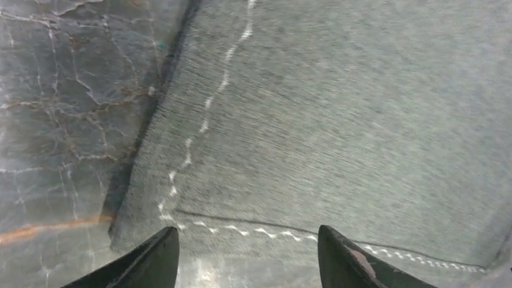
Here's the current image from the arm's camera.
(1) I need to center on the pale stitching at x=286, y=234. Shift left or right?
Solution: Pretty sure it's right.
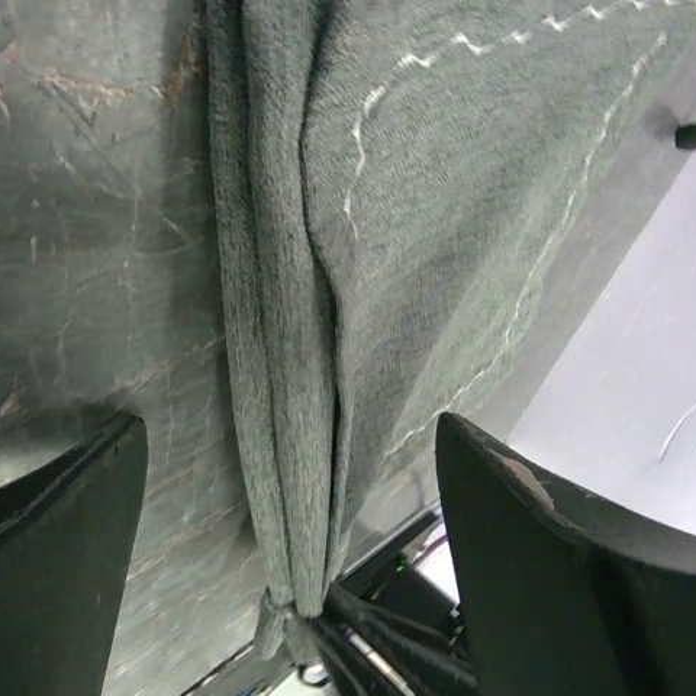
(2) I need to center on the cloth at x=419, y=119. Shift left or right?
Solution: Pretty sure it's right.
